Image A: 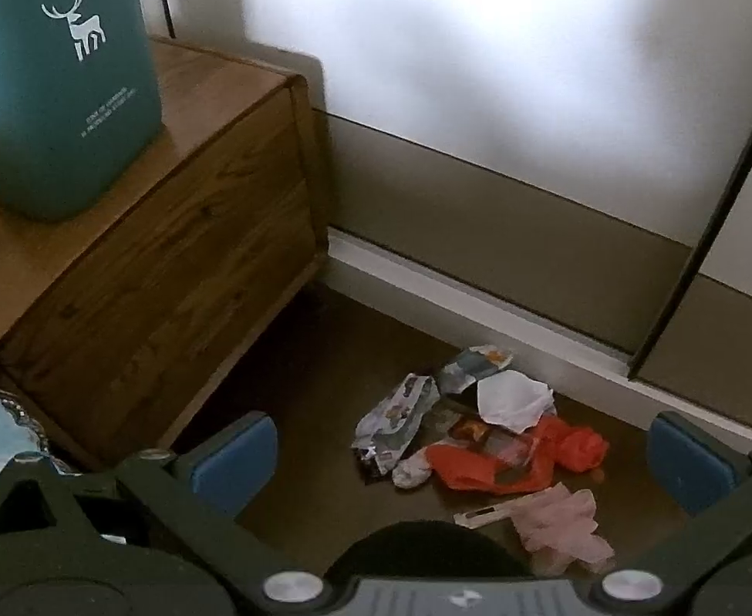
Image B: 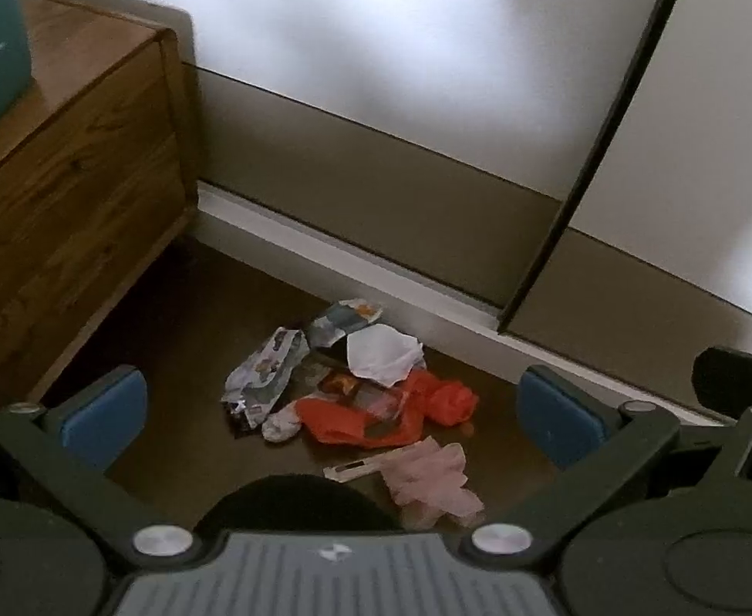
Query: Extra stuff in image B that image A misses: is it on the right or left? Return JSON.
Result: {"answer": "right"}
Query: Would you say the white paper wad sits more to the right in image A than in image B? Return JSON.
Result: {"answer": "yes"}
